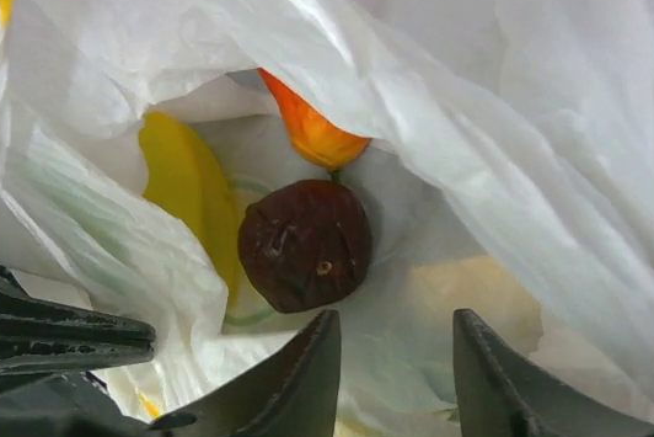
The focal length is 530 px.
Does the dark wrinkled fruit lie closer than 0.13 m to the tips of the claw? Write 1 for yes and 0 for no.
1
